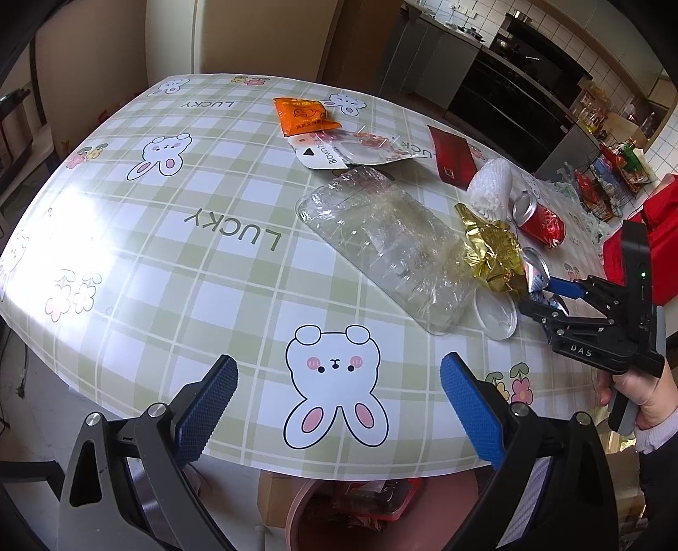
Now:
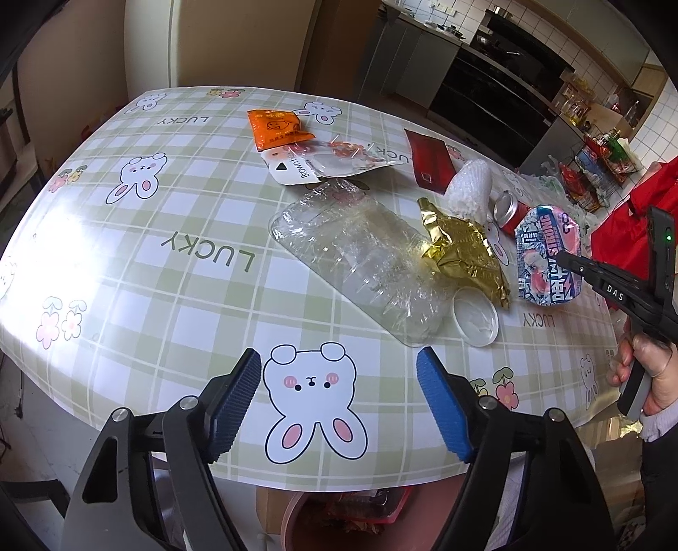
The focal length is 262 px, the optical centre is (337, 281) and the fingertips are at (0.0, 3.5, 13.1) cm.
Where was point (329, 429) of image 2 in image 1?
[351, 414]
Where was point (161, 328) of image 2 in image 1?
[180, 303]
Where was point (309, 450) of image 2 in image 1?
[330, 435]
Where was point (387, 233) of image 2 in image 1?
[414, 222]
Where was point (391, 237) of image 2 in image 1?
[418, 225]
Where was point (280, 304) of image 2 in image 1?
[306, 284]
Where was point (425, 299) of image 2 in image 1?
[449, 287]
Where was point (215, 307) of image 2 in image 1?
[239, 284]
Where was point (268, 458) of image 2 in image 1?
[286, 442]
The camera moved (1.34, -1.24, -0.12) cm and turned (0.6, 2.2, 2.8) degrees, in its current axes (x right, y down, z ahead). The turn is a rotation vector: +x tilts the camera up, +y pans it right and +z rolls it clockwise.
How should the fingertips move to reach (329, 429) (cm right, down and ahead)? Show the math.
Match in image 1: (351, 414)
Lens distortion: too large to triangulate
Depth: about 16.8 cm
Right of the camera: about -0.5 cm
Down from the camera: about 10.8 cm
Offset = (right, down, depth) - fingertips = (-0.5, 10.8, 16.8) - (0.0, 3.5, 13.1) = (-0.5, 7.3, 3.7) cm
Would the fingertips close on that exact spot? no
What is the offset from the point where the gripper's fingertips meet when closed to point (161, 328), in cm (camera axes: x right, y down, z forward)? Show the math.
Match in image 1: (180, 303)
Lens distortion: too large to triangulate
Depth: about 17.0 cm
Right of the camera: about -13.9 cm
Down from the camera: about 3.7 cm
Offset = (right, down, depth) - fingertips = (-13.9, 3.7, 17.0) - (0.0, 3.5, 13.1) = (-13.9, 0.2, 3.9) cm
Would the fingertips close on that exact spot? no
